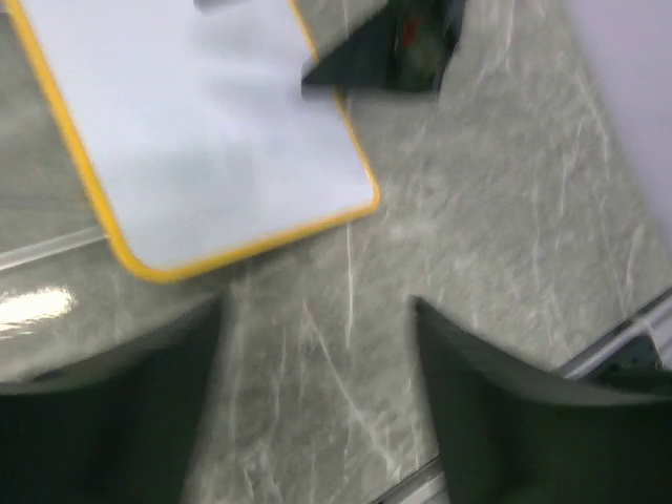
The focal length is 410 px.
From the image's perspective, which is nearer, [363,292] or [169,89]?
[169,89]

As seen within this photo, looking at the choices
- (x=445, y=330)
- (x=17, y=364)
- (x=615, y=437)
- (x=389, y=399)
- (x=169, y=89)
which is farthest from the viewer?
(x=389, y=399)

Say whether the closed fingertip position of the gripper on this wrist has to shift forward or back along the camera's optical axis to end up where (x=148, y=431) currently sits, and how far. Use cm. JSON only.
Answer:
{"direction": "back", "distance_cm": 6.6}

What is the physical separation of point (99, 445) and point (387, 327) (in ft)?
0.874

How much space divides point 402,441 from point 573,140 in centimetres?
42.3

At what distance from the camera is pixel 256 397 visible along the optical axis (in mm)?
263

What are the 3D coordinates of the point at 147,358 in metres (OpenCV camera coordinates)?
(-0.040, 0.022, 0.087)

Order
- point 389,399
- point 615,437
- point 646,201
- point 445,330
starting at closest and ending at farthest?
point 615,437 → point 445,330 → point 389,399 → point 646,201

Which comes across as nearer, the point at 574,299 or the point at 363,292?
the point at 363,292

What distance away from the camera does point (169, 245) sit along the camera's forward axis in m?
0.225

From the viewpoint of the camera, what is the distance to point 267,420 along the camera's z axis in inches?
10.35

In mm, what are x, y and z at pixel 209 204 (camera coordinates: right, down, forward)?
(-74, -30, 244)

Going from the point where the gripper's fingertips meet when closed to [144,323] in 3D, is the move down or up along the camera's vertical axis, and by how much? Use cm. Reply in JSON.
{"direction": "down", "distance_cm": 2.3}

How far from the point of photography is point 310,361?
11.23 inches

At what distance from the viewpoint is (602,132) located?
1.775 feet

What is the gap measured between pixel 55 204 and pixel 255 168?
0.388 ft

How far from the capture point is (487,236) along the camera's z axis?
394 millimetres

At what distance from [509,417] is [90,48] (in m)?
0.271

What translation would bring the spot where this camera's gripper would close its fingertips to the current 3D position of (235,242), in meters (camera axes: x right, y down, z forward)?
(-0.054, -0.025, 0.099)

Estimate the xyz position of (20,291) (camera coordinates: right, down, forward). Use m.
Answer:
(-0.169, 0.020, 0.219)

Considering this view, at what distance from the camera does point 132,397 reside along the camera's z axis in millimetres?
77

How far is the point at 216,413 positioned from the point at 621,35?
0.695 meters

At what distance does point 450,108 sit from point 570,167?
18.7 cm

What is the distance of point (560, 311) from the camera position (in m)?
0.419

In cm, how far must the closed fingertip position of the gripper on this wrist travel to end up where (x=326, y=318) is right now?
15.1

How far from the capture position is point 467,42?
449 millimetres

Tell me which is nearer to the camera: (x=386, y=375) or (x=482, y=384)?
(x=482, y=384)
